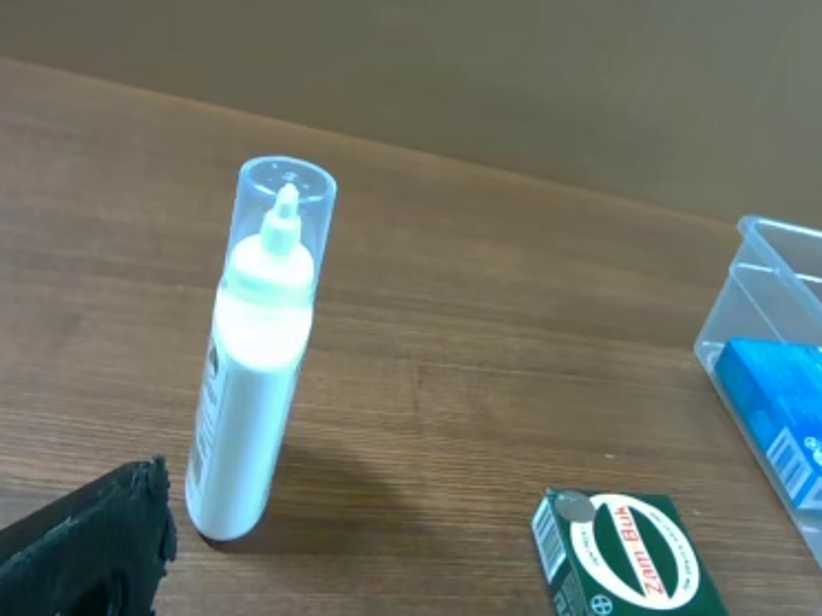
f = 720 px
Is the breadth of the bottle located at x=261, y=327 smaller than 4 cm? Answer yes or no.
Yes
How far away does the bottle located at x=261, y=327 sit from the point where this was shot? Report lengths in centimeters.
21.9 cm
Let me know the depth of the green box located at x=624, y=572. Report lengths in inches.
10.9 in
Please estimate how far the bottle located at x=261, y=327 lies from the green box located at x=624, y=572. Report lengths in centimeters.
16.7 cm
